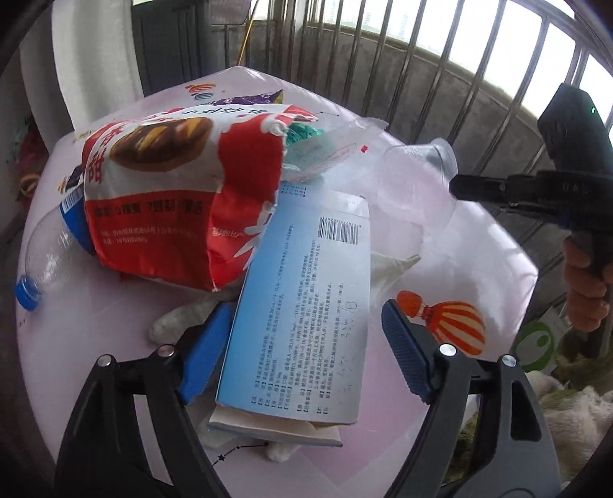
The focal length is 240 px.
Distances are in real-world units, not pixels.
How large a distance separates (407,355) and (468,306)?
125 millimetres

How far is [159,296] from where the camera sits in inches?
5.58

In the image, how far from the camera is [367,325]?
110 mm

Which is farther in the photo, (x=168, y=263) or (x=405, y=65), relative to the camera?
(x=405, y=65)

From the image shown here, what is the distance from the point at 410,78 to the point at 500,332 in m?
0.97

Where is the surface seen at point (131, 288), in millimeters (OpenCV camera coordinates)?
(-135, 34, 141)

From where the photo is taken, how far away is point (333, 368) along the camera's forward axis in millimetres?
96

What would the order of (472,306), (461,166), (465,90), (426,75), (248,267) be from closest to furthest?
(248,267)
(472,306)
(465,90)
(426,75)
(461,166)

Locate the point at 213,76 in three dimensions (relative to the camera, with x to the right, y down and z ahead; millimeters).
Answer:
(-234, -417, 441)

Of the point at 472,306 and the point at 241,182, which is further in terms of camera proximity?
the point at 472,306

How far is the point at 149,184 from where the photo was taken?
0.08 m

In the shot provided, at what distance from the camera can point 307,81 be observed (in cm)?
121.2

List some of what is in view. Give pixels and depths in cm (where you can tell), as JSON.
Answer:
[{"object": "red-and-white snack bag", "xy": [172, 199], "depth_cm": 8.5}, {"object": "blue cap", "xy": [27, 291]}, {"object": "pink-and-white table", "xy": [479, 261], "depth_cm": 18.5}, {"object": "light blue printed carton", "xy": [307, 307], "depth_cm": 11.3}]

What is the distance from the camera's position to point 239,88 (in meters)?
0.38

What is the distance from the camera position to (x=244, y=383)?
87 mm

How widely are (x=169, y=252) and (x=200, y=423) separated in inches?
4.05

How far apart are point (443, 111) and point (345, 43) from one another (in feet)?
2.02

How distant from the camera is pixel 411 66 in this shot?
67.2 cm
